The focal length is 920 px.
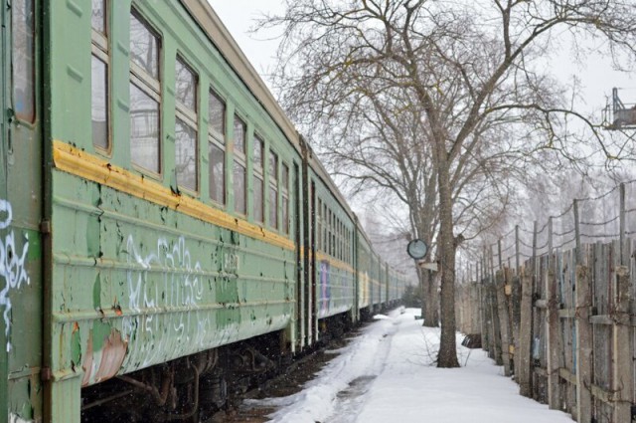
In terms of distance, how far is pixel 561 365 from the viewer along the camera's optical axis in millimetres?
8609

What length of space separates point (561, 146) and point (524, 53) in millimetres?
1549

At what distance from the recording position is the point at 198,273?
5582 mm

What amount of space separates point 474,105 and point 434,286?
53.2 feet

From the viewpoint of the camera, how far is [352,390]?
12.0m

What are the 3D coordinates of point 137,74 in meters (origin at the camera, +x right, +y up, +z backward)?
(-0.91, 0.69, -4.62)

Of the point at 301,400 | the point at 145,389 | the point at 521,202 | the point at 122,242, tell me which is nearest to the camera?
the point at 122,242

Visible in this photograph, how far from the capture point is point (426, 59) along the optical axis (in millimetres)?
12945

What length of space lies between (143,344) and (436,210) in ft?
94.6

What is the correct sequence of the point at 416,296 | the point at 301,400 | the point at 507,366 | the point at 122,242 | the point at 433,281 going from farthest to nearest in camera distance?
the point at 416,296
the point at 433,281
the point at 507,366
the point at 301,400
the point at 122,242

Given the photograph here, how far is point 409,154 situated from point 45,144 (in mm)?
25814

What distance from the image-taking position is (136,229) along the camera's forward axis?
4.36 m

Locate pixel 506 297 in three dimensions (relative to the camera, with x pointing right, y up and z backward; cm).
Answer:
(252, -114, -1228)

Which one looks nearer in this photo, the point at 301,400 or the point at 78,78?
the point at 78,78

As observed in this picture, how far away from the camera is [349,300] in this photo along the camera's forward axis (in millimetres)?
19281

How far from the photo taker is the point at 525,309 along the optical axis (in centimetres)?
1006

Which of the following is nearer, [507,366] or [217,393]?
[217,393]

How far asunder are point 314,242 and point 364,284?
1258cm

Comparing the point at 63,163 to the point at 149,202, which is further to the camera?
the point at 149,202

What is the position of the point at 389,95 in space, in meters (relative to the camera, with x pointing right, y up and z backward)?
(1.09, 1.79, -14.16)

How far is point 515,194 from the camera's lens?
2042 cm

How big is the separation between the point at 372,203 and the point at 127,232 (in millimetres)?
30470

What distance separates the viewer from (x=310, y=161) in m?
12.5
